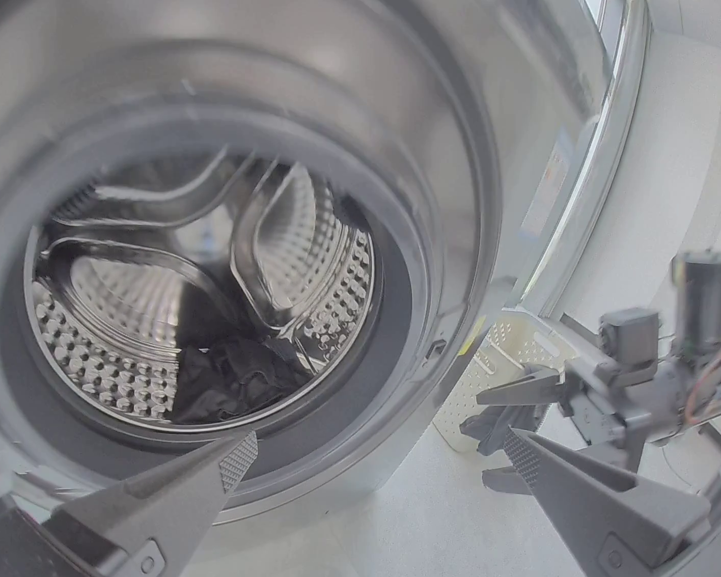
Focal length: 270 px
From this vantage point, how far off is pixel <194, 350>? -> Approximately 38.1 centimetres.
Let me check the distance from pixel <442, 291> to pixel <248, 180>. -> ~30.3 centimetres
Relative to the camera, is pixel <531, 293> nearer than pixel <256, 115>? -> no
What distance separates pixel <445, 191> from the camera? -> 15.5 centimetres, roughly.
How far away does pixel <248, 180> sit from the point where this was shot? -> Pixel <248, 180> sits about 34.4 centimetres away.
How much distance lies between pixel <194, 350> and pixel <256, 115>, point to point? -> Roughly 40.8 centimetres in a straight line.
